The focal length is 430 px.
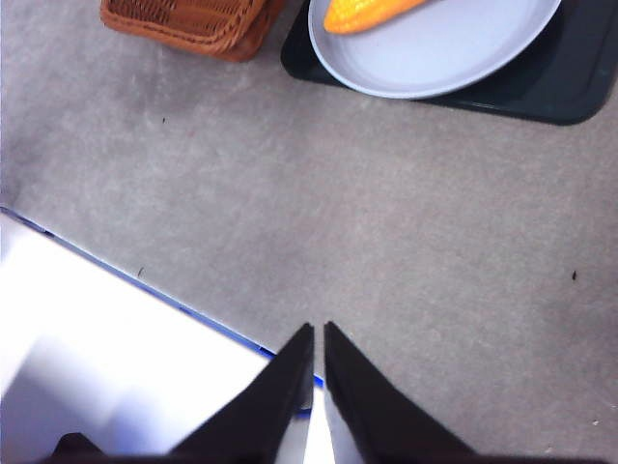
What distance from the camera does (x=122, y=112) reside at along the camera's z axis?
473mm

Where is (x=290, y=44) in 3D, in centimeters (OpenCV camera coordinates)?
(-2.5, -17.4, 40.9)

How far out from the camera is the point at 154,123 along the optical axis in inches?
17.66

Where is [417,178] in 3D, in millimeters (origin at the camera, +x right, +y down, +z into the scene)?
(76, -39, 327)

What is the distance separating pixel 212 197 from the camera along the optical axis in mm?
393

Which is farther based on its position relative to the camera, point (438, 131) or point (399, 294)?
point (438, 131)

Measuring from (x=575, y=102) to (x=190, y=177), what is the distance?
31.6cm

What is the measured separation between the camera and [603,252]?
0.879ft

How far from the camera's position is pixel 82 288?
1.358 feet

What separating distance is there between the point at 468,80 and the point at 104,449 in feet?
1.30

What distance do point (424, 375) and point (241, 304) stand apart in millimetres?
149

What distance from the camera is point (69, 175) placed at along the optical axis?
0.47 m

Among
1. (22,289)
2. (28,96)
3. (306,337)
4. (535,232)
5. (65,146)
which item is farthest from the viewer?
(28,96)

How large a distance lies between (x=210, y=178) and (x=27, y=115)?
0.30 meters

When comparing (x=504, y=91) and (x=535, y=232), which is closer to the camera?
(x=535, y=232)

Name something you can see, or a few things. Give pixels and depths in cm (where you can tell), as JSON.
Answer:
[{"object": "basket", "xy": [188, 23], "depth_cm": 46.3}, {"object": "corn", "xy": [367, 13]}, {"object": "plate", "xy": [435, 53], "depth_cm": 34.8}]

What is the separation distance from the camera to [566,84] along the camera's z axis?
303mm

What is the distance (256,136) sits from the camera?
0.40 m
